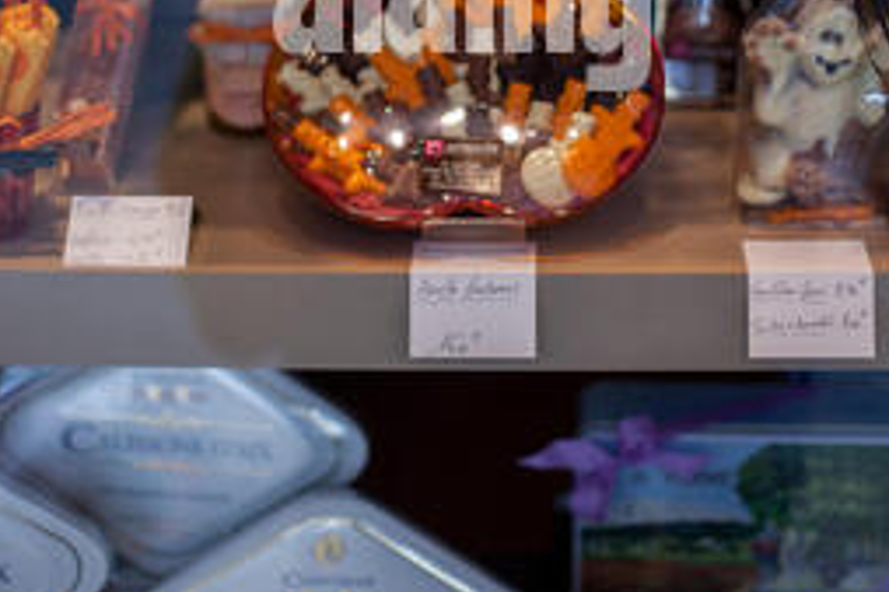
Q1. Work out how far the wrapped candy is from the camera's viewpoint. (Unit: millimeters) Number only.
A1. 1190

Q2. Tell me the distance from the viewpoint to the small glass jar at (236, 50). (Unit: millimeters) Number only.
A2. 1303

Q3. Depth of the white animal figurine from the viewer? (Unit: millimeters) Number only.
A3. 1196

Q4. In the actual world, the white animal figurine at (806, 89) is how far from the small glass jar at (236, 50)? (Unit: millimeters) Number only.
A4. 299

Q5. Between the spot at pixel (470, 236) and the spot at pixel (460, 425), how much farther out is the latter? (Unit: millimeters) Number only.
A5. 262

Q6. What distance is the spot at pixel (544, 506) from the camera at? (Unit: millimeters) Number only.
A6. 1407

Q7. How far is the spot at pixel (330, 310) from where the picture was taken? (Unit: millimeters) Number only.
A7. 1177

